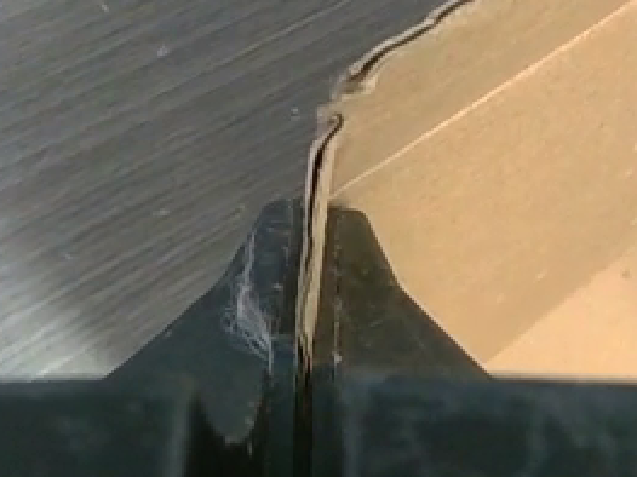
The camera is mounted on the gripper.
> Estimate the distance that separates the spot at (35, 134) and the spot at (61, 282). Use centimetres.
Roughly 5.1cm.
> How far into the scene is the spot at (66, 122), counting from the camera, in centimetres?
The spot at (66, 122) sits about 32.0cm away.
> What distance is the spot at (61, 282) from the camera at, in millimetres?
The camera is 324mm from the spot at (61, 282).
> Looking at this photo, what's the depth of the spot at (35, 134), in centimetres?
The depth is 31.6cm.
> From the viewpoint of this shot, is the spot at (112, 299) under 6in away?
No.
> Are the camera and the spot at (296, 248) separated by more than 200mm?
No.
